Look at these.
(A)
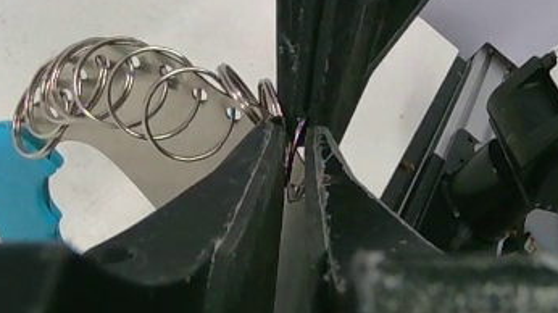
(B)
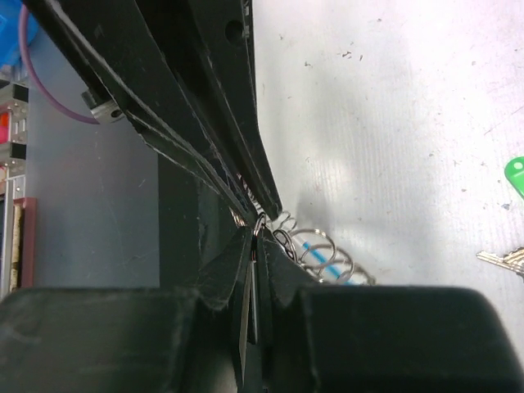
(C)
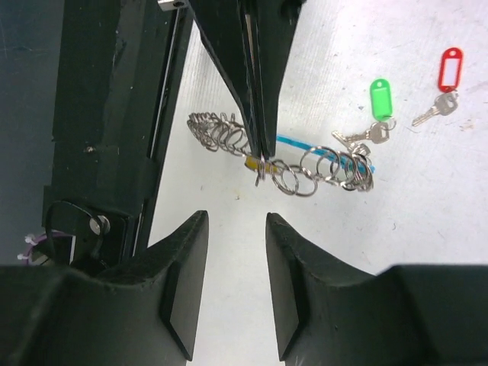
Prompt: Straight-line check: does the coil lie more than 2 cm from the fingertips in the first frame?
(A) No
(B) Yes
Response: (B) Yes

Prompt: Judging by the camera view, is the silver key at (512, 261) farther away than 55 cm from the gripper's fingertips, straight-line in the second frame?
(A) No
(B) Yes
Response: (A) No

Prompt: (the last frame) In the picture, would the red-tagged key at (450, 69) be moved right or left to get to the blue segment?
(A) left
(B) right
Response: (A) left

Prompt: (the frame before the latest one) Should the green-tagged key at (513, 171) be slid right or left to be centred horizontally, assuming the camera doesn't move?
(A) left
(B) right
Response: (A) left

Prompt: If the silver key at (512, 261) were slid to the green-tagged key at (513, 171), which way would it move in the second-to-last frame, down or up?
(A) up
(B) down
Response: (A) up

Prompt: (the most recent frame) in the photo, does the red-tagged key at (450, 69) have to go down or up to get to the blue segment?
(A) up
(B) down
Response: (B) down

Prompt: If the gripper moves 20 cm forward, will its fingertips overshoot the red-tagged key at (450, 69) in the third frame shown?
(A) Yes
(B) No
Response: (B) No

